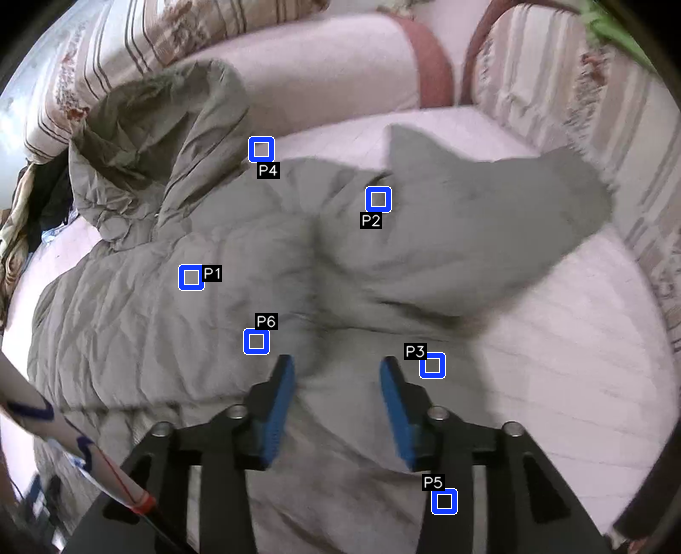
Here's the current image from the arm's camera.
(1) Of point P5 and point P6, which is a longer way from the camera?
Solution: Point P6.
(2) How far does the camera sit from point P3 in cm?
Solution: Around 14.6cm.
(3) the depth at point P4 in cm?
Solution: Around 37.0cm.
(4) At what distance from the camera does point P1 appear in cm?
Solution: Around 15.9cm.
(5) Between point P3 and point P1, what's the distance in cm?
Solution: Around 16.5cm.
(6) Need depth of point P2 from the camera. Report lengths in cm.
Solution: Around 20.0cm.
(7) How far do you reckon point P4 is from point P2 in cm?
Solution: Around 27.9cm.
